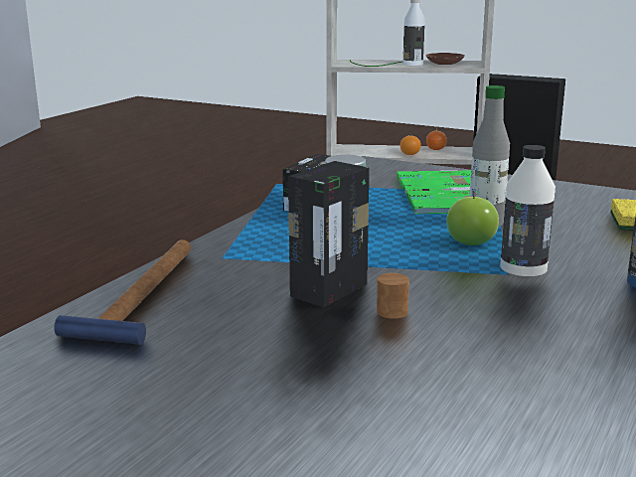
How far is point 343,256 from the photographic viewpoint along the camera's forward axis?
1.10m

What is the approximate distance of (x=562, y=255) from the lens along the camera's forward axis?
1.27 meters

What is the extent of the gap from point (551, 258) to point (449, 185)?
0.37 meters

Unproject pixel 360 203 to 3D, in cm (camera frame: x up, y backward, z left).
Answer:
(4.8, -110.8, -5.7)

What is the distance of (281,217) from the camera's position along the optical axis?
57.08 inches

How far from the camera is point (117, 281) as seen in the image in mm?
1178

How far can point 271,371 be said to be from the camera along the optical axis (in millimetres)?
933

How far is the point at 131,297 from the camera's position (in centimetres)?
107.0

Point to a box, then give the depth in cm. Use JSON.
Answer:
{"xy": [328, 232], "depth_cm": 106.4}

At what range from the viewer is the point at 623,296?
1127mm

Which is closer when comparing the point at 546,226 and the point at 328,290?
the point at 328,290

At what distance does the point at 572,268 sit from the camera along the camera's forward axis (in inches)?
48.06

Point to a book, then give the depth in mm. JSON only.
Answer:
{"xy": [434, 189], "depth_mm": 1567}

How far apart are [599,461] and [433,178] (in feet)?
3.03

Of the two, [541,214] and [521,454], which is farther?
[541,214]

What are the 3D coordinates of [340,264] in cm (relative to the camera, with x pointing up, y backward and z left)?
(-3.5, -110.1, -3.0)

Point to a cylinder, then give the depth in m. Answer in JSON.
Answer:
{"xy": [393, 295], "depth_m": 1.051}

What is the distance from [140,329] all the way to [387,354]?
29.8cm

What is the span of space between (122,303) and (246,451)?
343 mm

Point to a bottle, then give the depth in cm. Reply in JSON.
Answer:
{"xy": [528, 216], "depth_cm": 116.3}

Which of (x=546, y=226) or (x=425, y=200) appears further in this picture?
(x=425, y=200)
